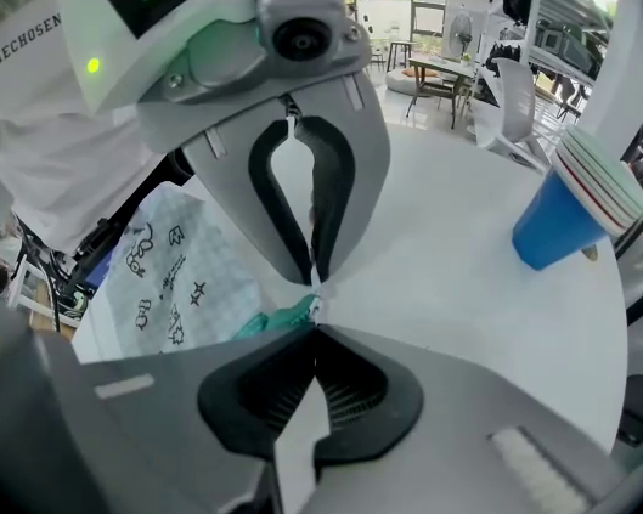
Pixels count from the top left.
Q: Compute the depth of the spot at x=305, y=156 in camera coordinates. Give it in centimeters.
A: 19.7 cm
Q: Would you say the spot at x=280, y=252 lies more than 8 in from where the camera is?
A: no
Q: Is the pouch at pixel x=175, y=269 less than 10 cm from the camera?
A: no
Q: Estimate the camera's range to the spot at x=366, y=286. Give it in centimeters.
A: 12.2 cm
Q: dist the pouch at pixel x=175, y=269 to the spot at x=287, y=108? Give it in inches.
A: 5.6 in
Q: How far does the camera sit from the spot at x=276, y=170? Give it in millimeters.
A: 191 mm
